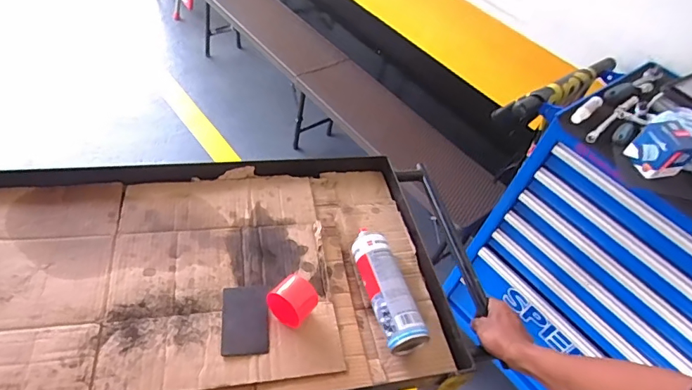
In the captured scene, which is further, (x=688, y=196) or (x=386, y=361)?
(x=688, y=196)

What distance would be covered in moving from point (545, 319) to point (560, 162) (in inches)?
17.62

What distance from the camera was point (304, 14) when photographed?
8.111ft

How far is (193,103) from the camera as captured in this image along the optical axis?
234.3cm

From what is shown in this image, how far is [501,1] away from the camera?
4.824 ft

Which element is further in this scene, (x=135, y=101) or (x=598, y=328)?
(x=135, y=101)

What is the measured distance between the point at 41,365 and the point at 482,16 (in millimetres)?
1513

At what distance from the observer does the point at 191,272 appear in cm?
73.6

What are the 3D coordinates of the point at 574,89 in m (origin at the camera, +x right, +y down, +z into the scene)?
(0.553, -0.256, 1.120)

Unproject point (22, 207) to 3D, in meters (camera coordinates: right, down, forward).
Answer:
(-0.557, 0.021, 0.756)

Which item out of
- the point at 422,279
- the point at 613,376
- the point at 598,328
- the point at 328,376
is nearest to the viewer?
the point at 613,376

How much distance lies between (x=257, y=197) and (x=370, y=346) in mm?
342

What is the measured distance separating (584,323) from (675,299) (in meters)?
0.234

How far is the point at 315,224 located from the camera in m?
0.844

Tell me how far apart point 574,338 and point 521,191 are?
404 mm

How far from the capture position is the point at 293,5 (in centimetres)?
248.0

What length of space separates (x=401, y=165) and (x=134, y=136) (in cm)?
117.0

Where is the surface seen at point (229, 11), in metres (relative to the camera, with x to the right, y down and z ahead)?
(-0.546, -0.857, 2.089)

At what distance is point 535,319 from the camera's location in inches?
48.23

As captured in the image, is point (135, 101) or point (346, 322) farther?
point (135, 101)

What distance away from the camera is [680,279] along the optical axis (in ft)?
3.036

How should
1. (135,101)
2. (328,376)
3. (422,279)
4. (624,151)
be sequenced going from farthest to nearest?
(135,101) → (624,151) → (422,279) → (328,376)

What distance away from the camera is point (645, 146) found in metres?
0.864
